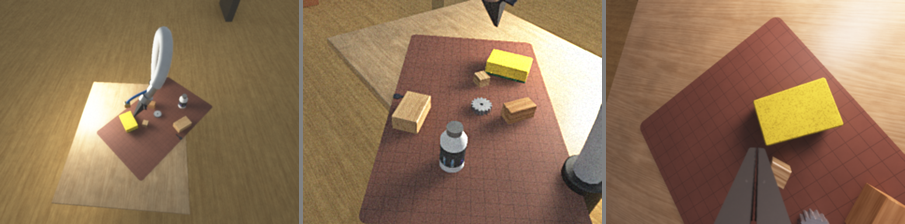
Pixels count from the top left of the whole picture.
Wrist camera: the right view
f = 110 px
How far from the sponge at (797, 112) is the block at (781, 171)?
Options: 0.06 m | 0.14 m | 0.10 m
0.10 m
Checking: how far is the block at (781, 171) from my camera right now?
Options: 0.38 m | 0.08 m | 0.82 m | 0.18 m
0.18 m
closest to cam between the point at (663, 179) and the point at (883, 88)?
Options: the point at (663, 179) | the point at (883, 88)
the point at (883, 88)
